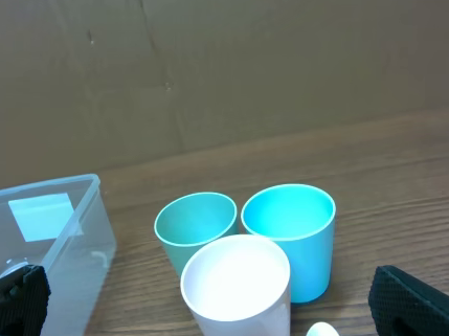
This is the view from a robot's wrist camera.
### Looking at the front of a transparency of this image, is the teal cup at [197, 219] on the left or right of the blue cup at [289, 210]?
Left

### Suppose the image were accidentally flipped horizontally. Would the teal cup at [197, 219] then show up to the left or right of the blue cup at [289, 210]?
Right

